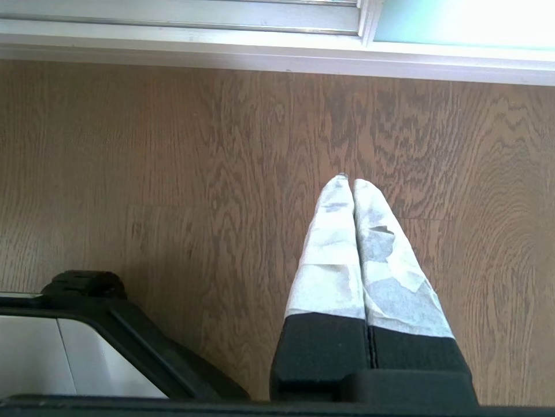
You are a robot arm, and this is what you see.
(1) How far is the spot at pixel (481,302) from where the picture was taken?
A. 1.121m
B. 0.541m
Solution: B.
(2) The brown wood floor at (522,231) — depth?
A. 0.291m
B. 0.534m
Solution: B.
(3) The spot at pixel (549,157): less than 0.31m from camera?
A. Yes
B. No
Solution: B.
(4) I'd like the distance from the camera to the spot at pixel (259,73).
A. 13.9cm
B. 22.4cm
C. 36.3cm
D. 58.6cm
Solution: D.
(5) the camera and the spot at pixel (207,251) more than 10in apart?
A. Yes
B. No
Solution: A.
